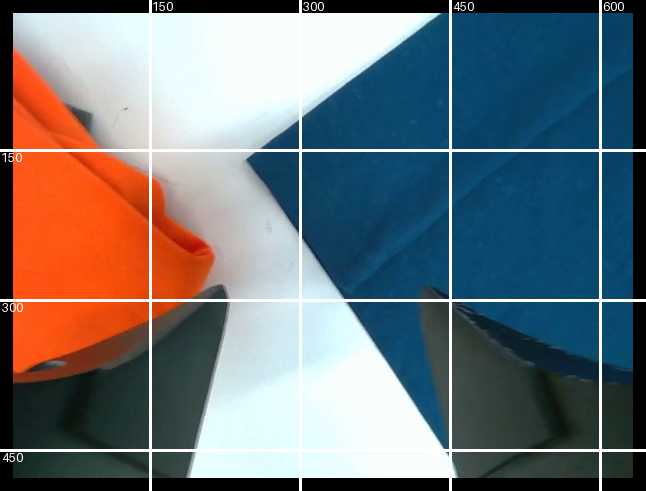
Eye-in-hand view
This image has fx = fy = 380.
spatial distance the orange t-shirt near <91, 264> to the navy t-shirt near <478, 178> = 206 mm
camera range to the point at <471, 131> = 211 mm
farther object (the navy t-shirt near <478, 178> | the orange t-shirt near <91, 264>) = The navy t-shirt
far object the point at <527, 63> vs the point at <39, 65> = The point at <39, 65>
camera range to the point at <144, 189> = 203 mm
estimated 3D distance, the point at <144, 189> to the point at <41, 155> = 47 mm
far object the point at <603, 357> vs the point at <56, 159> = The point at <603, 357>
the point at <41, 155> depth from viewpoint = 166 mm
